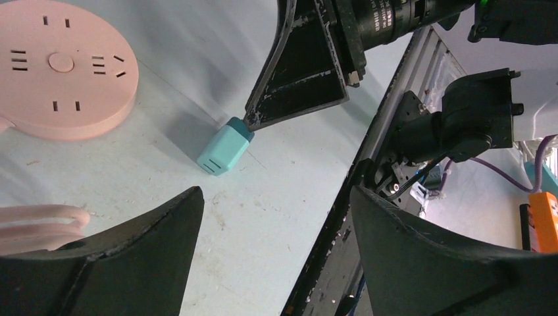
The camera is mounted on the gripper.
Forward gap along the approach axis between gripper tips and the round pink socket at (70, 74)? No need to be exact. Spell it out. four inches
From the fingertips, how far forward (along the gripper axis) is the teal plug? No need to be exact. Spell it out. three inches
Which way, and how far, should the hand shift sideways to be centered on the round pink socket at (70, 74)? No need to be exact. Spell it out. left: six inches
